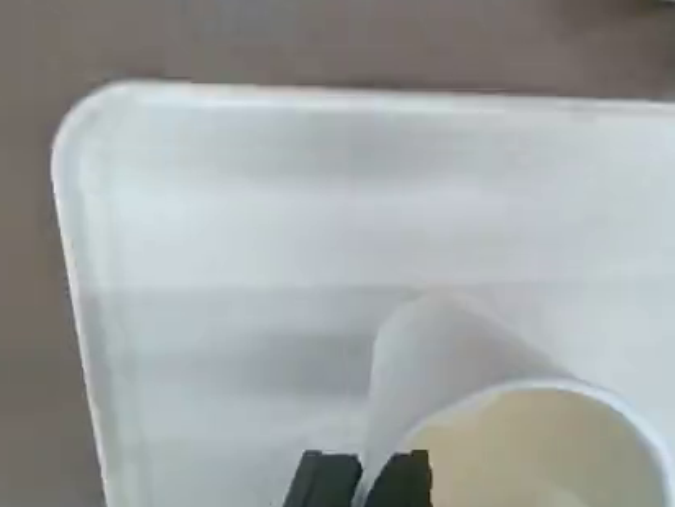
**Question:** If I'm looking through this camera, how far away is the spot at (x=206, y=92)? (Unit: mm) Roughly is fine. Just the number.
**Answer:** 229

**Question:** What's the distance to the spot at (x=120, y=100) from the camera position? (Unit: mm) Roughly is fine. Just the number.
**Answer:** 230

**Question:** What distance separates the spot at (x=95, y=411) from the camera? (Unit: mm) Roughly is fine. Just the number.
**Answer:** 271

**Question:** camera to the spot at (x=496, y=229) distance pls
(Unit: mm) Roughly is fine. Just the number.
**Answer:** 240

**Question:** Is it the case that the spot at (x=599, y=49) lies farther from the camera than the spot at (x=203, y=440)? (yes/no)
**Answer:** no

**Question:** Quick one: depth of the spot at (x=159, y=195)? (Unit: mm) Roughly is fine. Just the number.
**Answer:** 241

